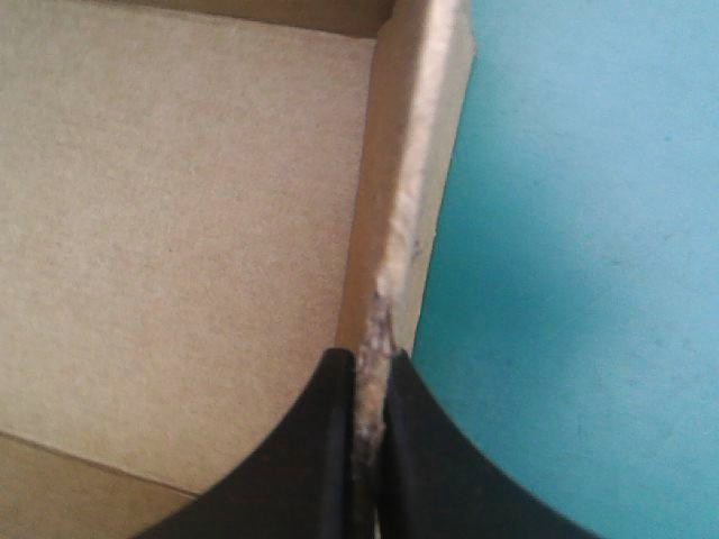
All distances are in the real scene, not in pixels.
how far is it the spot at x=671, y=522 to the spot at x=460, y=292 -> 0.098 m
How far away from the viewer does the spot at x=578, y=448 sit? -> 0.183 m
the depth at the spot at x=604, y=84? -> 0.167 m
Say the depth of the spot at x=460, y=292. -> 0.186 m
